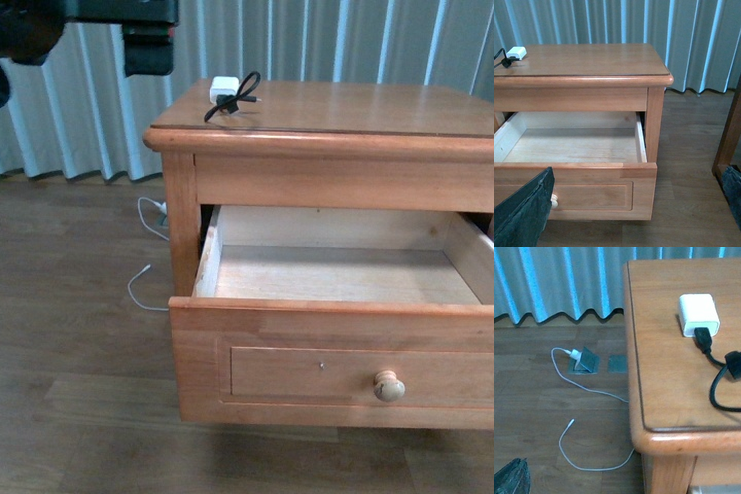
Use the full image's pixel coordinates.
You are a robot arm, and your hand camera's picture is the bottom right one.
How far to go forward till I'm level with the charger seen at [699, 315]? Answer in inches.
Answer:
10.0 inches
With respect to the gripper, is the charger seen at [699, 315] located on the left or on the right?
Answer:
Right
